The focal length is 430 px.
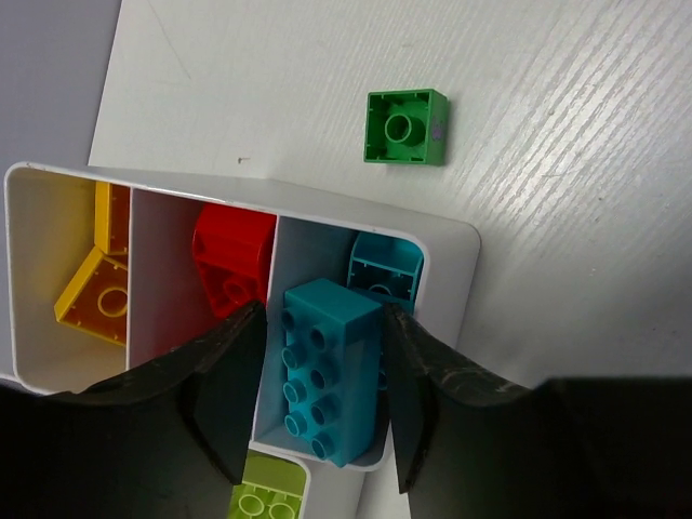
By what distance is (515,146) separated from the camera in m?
0.185

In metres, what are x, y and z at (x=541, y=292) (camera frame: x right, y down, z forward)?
(0.090, 0.013, 0.187)

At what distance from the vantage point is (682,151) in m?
0.154

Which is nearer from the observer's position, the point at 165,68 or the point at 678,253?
the point at 678,253

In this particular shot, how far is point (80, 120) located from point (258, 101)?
0.190m

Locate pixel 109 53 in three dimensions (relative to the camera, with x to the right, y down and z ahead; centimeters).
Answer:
(-18.3, -16.9, 33.7)

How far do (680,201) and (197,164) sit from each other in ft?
0.890

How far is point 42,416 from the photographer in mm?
43

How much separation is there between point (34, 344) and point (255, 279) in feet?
0.345

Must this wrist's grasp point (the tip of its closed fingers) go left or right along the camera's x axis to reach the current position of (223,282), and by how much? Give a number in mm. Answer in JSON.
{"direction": "left", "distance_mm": 40}

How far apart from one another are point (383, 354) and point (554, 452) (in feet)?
0.348

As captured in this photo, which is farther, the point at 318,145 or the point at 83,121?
the point at 83,121

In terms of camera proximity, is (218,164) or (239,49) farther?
(218,164)

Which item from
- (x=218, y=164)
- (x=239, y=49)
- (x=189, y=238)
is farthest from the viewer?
(x=218, y=164)

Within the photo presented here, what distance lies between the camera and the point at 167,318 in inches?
6.86

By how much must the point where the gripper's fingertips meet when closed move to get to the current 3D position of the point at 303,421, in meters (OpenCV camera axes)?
(-0.008, 0.044, 0.015)

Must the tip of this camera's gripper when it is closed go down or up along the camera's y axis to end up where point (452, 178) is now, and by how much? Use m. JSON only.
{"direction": "up", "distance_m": 0.057}

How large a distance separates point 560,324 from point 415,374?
12.9 centimetres

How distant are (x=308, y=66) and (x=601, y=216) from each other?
0.550 ft

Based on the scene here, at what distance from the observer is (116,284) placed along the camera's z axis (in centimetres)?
17.9

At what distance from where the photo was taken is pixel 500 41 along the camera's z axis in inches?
7.18

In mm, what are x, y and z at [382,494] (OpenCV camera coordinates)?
(26, 136, 249)

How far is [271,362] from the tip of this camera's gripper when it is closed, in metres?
0.031

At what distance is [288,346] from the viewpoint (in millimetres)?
156

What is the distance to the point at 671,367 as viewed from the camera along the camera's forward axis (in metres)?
0.164

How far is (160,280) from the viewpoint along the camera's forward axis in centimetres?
16.8

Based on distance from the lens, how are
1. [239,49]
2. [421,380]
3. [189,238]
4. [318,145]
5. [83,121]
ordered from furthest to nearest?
[83,121]
[239,49]
[318,145]
[189,238]
[421,380]
